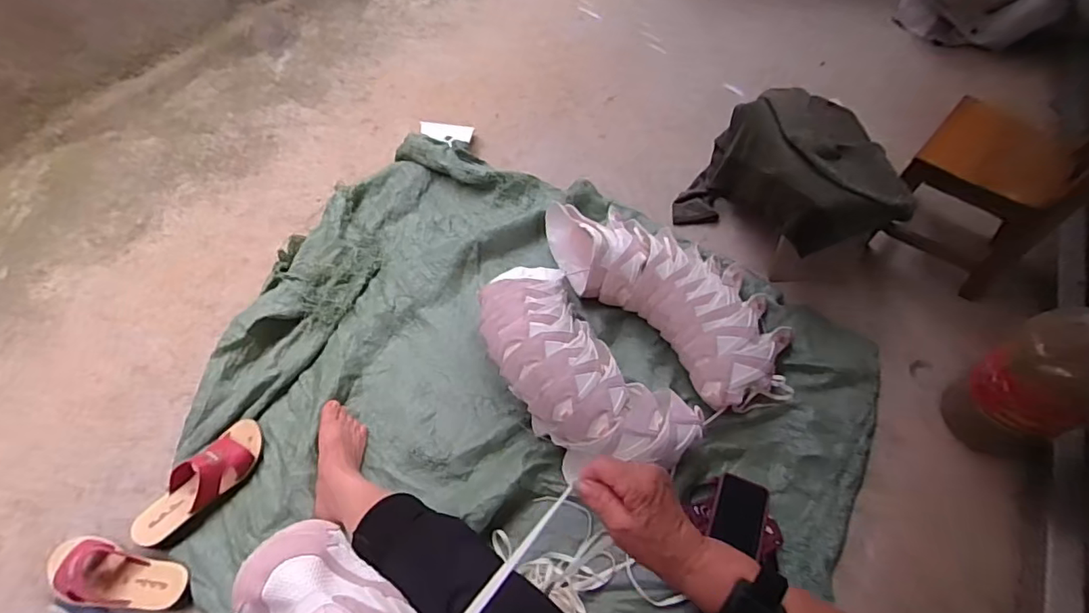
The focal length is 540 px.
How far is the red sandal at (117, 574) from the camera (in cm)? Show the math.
Endpoints: (46, 567), (189, 581)
Actual span ~ 21.4 cm
Apparent span = sqrt((189 - 46)**2 + (581 - 567)**2) = 144 px
Distance from the camera = focal length * actual span / apparent span = 540 * 21.4 / 144 = 80.2 cm
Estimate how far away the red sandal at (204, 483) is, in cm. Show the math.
Endpoints: (129, 536), (262, 433)
Actual span ~ 27.7 cm
Apparent span = sqrt((262 - 129)**2 + (536 - 433)**2) = 168 px
Distance from the camera = focal length * actual span / apparent span = 540 * 27.7 / 168 = 89.0 cm
